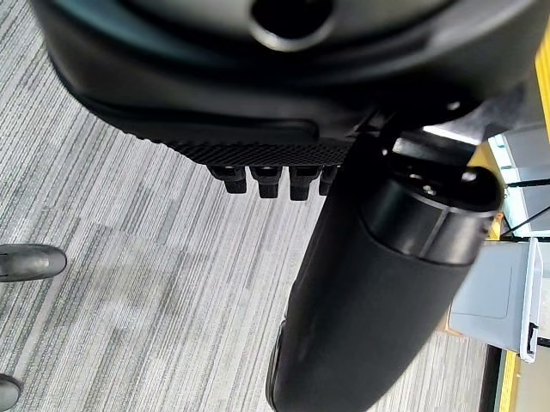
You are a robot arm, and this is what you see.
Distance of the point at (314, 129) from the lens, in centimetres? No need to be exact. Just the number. 6
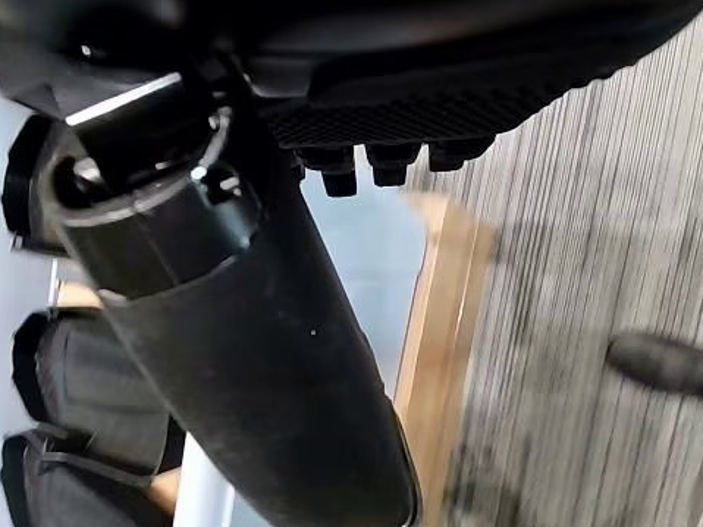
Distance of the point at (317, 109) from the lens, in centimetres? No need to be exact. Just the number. 7
